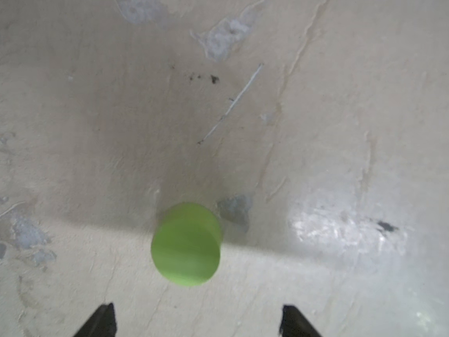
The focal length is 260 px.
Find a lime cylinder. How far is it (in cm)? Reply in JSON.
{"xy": [185, 249], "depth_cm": 11.1}
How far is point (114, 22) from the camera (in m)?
0.110
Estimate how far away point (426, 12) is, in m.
0.094
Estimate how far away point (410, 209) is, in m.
0.110
